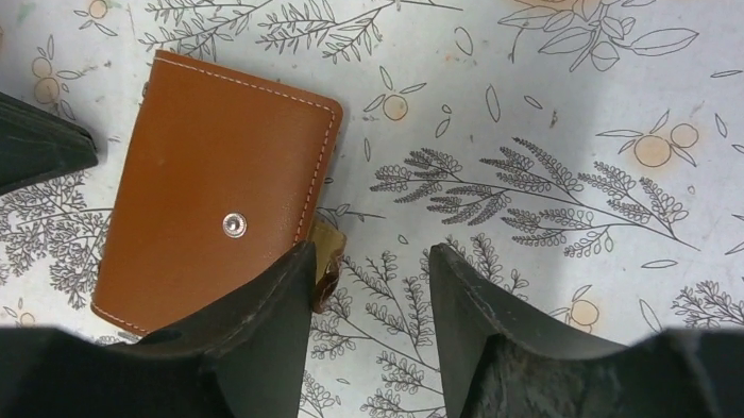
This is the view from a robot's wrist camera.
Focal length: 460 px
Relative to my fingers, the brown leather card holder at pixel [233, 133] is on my left.
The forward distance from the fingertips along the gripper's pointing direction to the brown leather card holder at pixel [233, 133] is 0.040 m.
